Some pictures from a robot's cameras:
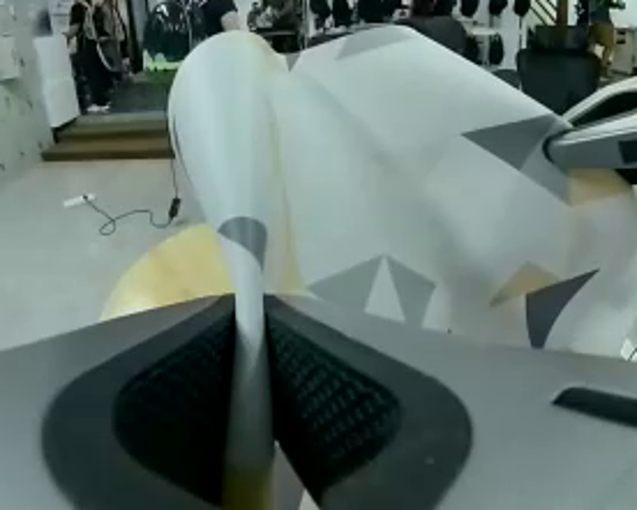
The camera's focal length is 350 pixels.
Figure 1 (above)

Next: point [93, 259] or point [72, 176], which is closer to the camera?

Point [93, 259] is nearer.

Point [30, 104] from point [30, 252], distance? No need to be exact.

Close to 1.9 m.

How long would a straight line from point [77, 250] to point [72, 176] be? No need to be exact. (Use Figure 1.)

Just about 1.2 m.

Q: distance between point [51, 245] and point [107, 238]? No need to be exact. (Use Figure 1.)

Around 0.4 m, point to point.

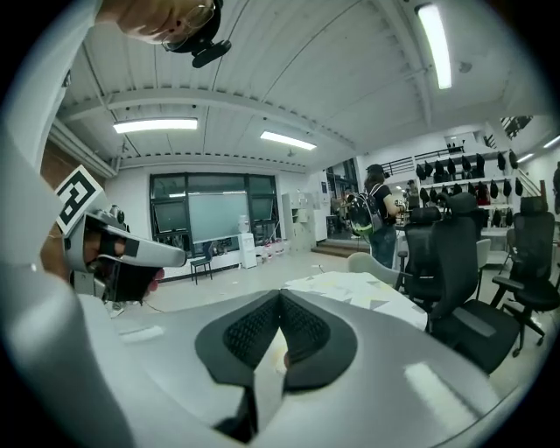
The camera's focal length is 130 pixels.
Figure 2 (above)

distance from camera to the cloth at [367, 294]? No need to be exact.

It's about 0.5 m away.

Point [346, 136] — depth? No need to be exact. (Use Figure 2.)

That's 2.6 m.

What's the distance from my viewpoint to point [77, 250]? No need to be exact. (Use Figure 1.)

Its depth is about 1.9 m.

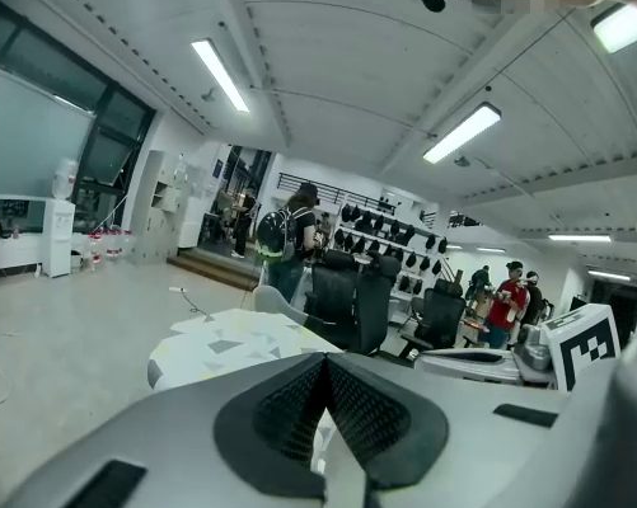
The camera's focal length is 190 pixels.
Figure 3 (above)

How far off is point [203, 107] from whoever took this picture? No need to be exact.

Roughly 2.7 m.

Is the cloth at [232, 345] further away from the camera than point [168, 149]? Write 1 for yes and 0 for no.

0

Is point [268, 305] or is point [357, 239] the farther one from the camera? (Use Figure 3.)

Looks like point [357, 239].

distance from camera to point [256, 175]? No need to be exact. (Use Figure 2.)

Looks like 4.0 m.

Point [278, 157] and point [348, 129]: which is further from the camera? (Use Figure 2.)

Point [278, 157] is farther.

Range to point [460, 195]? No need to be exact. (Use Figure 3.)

About 3.4 m from the camera.

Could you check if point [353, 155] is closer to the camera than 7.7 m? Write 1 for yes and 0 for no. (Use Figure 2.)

1

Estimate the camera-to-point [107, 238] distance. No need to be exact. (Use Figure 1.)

Roughly 2.0 m.

